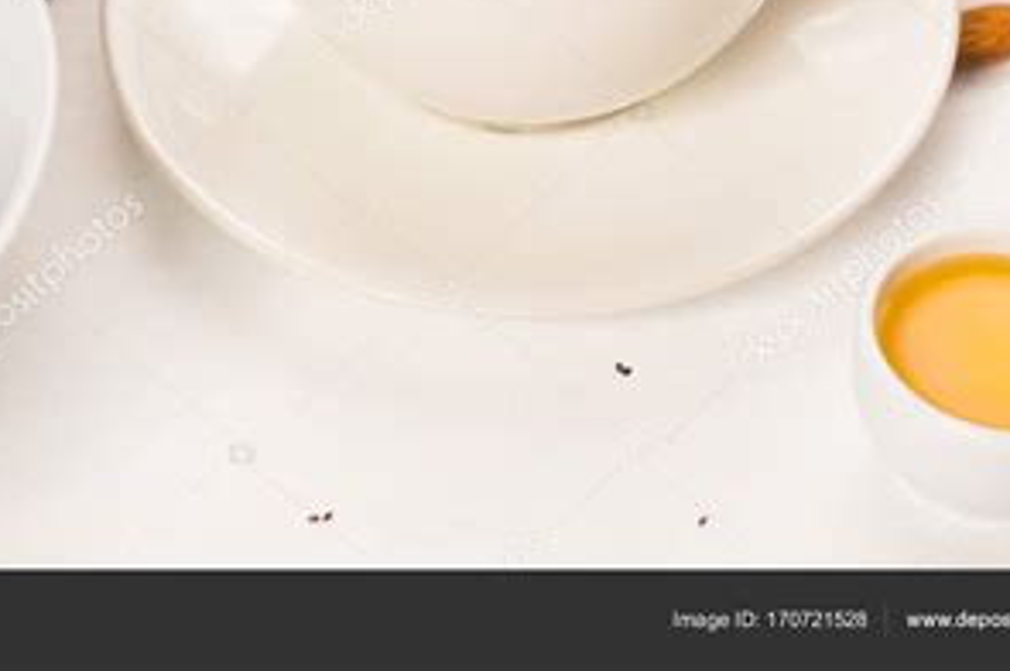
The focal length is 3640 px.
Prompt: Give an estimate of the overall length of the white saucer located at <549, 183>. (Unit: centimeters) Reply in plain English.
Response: The actual length of the white saucer located at <549, 183> is close to 14.7 centimeters.

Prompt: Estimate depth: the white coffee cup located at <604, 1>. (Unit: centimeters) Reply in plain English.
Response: Along the camera's viewing axis, the white coffee cup located at <604, 1> is 62.4 centimeters out.

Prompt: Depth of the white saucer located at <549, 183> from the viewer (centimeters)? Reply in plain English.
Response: The z-distance from the camera to the white saucer located at <549, 183> is 66.1 centimeters.

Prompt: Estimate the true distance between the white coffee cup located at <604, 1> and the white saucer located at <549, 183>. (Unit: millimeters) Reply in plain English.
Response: The estimated distance from the white saucer located at <549, 183> to the white coffee cup located at <604, 1> is 49 millimeters.

